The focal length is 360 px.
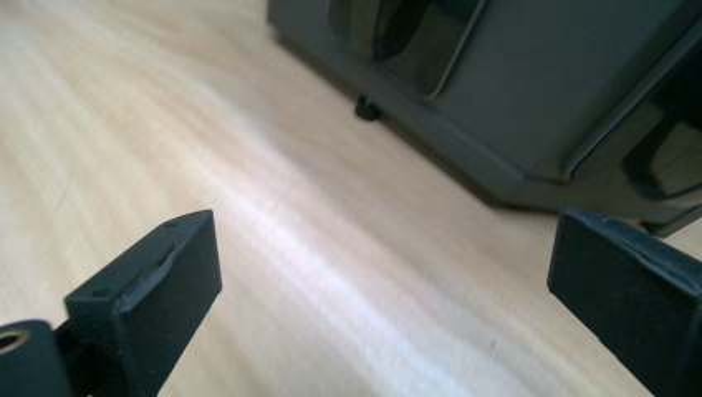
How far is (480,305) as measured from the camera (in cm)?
18.9

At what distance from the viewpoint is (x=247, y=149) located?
0.23 m

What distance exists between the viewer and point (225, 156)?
8.83 inches

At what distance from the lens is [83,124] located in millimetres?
220

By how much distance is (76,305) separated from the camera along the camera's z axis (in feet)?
0.18

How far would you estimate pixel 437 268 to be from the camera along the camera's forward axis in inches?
7.82

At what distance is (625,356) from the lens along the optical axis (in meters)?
0.07

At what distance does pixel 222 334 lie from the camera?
15.6 centimetres
